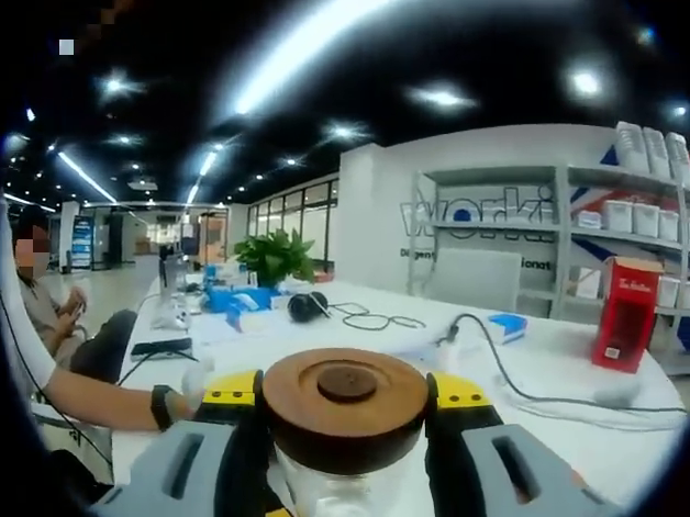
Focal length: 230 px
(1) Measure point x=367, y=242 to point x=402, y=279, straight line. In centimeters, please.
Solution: About 72.5 centimeters.
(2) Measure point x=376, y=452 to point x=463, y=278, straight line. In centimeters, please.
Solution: About 113.2 centimeters.
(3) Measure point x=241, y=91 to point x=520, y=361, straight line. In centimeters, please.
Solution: About 306.6 centimeters.
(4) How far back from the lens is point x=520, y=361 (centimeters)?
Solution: About 38.7 centimeters.
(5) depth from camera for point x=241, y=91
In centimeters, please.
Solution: About 192.3 centimeters.
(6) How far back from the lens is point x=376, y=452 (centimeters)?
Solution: About 6.4 centimeters.
